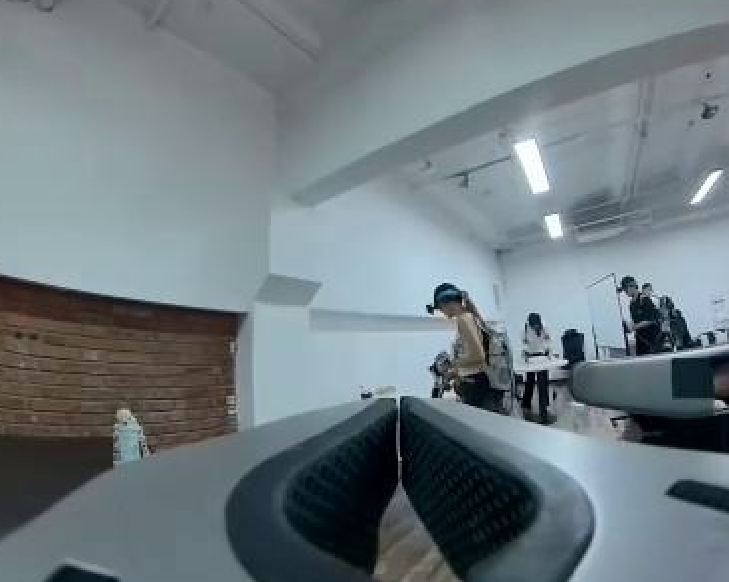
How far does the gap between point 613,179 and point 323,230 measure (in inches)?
180.07

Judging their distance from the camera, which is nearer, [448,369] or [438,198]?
[448,369]

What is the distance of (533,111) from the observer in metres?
1.16

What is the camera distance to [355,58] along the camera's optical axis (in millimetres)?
1764

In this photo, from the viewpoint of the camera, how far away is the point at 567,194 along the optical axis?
164.05 inches

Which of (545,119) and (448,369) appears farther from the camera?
(545,119)

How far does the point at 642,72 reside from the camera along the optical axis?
30.50 inches

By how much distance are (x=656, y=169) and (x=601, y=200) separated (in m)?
1.16

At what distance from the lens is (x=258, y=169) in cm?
216.3

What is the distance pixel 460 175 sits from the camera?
12.185ft

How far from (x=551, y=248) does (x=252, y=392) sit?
593.9 centimetres

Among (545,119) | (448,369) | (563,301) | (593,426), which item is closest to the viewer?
(448,369)

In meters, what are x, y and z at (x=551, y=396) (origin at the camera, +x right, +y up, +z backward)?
(3.009, -1.834, -4.348)

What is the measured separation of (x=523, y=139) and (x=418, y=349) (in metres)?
2.78

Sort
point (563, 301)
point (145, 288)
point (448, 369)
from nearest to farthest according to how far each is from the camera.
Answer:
1. point (145, 288)
2. point (448, 369)
3. point (563, 301)

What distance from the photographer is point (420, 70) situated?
1378 mm

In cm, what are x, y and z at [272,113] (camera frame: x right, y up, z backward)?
(-83.6, 151.4, -231.3)

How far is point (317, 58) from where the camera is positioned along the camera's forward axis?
2.03 m

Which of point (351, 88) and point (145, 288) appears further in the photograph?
point (351, 88)

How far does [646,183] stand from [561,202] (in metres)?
1.60

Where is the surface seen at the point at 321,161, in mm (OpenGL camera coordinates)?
(-291, 838, -1845)

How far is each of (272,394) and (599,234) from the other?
19.887ft

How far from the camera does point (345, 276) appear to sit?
2742 millimetres
